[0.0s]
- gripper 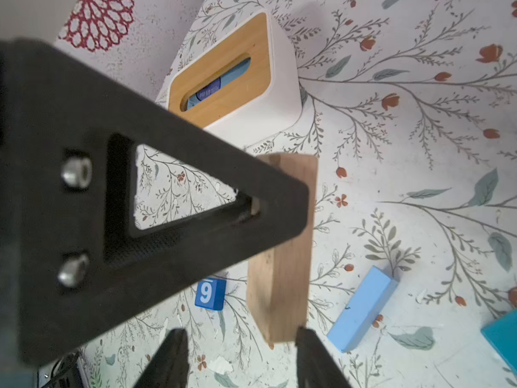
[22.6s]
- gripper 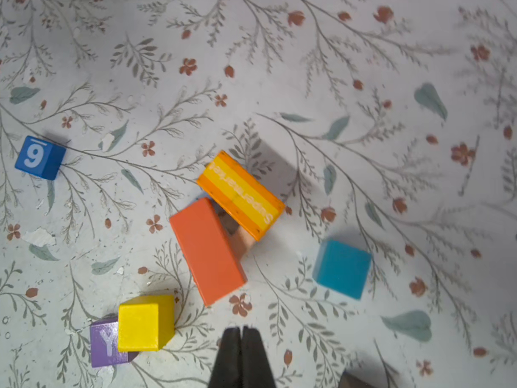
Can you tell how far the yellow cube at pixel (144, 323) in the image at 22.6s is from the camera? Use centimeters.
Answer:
roughly 19.5 centimeters
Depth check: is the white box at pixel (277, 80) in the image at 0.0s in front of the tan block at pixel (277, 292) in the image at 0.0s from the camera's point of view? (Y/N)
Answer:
N
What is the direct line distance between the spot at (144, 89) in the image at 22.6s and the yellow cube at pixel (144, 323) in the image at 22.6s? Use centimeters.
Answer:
roughly 18.5 centimeters
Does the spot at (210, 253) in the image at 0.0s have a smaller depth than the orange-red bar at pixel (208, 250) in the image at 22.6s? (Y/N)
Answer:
Y
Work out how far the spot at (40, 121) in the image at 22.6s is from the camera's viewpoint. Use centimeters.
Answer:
roughly 25.8 centimeters
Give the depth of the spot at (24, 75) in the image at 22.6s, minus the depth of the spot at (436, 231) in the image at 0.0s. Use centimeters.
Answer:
4.8 centimeters
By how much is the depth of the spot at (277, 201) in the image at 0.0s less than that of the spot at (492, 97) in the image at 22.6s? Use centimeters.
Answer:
14.3 centimeters
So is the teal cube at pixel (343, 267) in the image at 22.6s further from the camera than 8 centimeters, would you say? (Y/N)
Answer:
Y
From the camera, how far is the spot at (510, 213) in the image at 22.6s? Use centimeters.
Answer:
roughly 21.7 centimeters
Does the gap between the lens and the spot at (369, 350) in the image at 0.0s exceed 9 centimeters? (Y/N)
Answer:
Y
